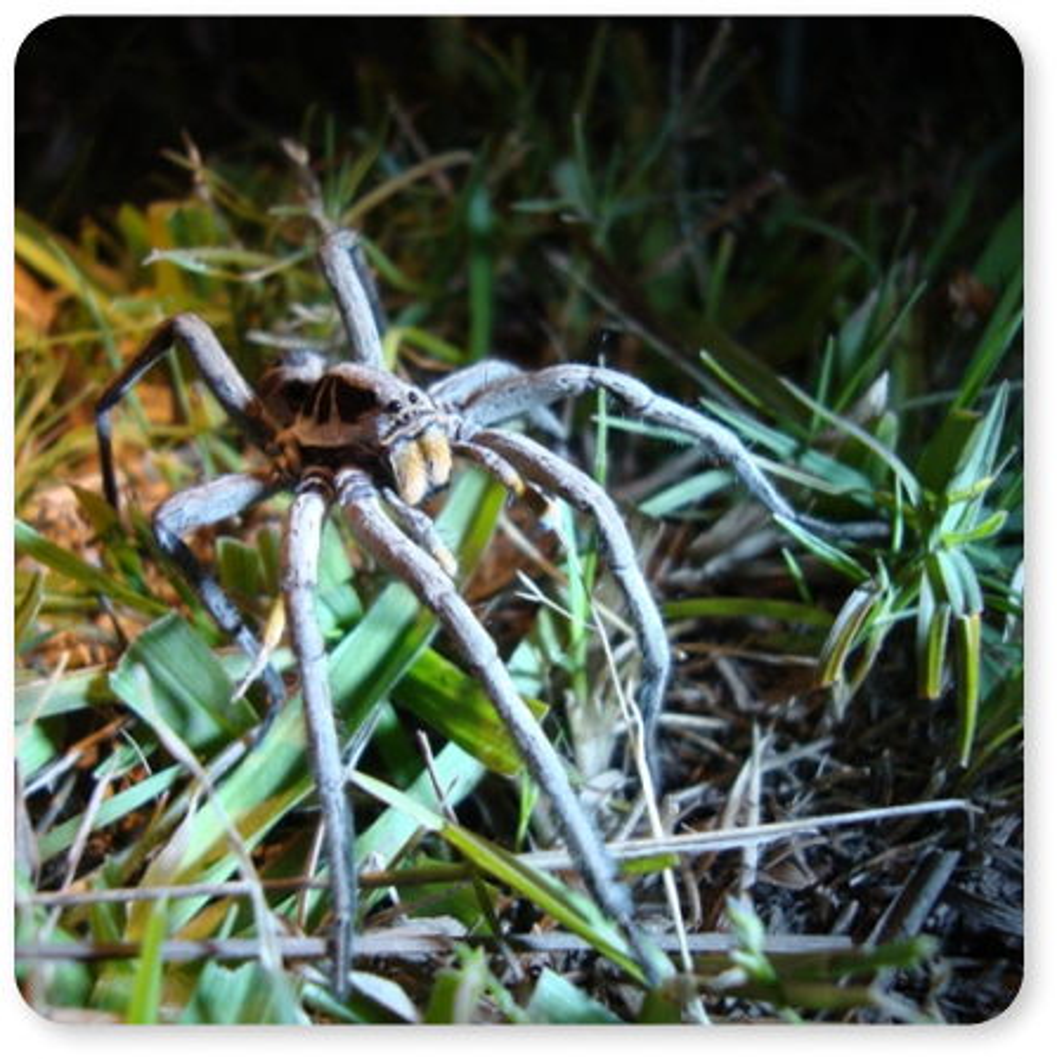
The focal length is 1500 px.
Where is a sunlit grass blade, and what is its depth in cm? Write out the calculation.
Location: (516, 875)
Opposite edges: (355, 774), (642, 970)
Size in the image = √((642 − 355)² + (970 − 774)²) = 348 px
True size ≈ 3.2 cm
Distance = focal length × true size ÷ size in the image = 1500 × 3.2 ÷ 348 = 13.8 cm
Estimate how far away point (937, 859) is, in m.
0.15
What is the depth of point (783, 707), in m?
0.16
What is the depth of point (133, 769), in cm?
15.7
